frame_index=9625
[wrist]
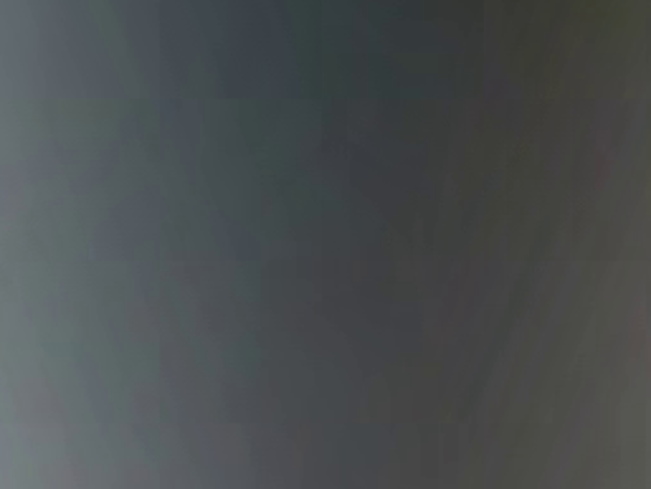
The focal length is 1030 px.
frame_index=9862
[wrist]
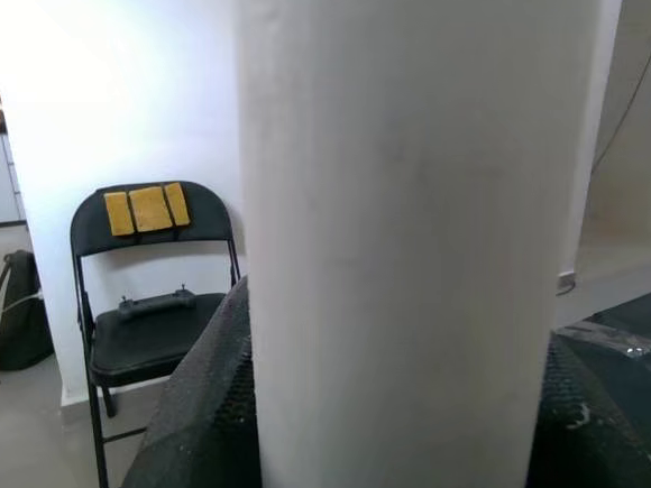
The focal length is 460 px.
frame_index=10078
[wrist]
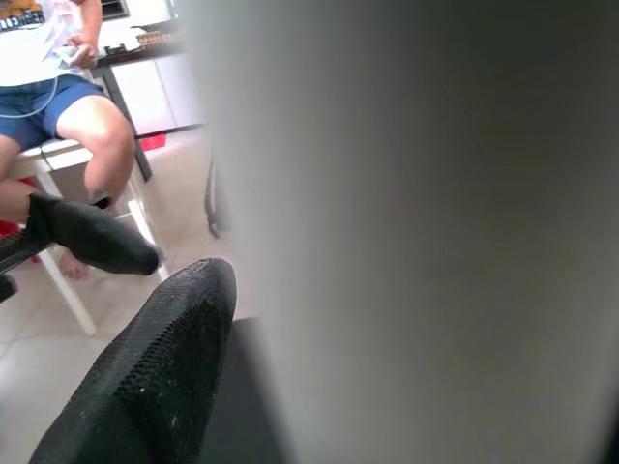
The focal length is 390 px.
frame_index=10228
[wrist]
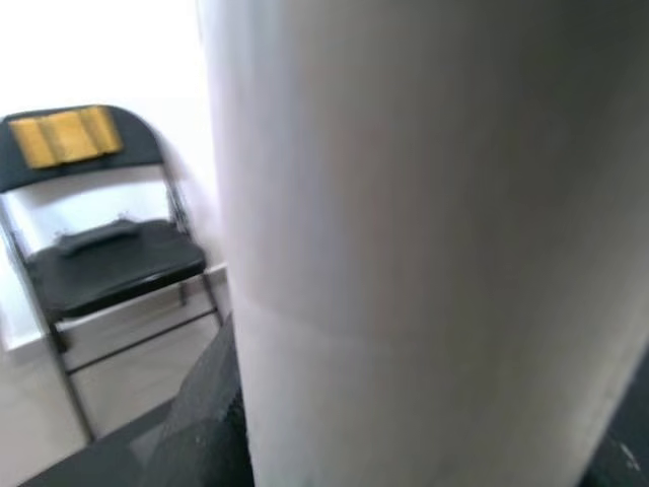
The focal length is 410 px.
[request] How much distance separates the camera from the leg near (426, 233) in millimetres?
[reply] Approximately 50 mm.
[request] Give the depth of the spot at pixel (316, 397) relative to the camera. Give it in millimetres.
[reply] Approximately 63 mm.
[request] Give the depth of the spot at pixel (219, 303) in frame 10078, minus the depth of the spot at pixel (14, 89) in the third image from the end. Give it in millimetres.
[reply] -983 mm.
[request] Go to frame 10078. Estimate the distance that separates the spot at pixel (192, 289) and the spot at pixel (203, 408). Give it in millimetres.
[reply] Approximately 30 mm.
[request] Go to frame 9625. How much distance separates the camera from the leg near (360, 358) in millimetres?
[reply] Approximately 45 mm.
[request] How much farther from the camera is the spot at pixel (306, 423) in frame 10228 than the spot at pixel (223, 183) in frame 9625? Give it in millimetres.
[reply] 22 mm.
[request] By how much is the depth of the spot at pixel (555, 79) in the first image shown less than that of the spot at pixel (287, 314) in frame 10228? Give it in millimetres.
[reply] 20 mm.
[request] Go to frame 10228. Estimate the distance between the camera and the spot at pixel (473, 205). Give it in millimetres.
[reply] Approximately 48 mm.
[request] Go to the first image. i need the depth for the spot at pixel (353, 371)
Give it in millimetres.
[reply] Approximately 45 mm.
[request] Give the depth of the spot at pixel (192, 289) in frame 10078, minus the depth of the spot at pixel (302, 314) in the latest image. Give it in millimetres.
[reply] 32 mm.
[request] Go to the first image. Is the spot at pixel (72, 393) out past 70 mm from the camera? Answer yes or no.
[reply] No.
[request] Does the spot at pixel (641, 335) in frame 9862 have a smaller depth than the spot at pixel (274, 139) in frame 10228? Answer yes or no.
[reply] No.
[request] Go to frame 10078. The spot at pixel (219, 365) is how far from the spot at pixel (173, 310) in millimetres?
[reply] Approximately 17 mm.
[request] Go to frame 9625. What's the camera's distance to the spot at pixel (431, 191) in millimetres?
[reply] Approximately 43 mm.
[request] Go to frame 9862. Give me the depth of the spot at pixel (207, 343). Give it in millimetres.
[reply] Approximately 73 mm.
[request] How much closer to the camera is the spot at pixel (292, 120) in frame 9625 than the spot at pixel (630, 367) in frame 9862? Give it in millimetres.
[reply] 369 mm.
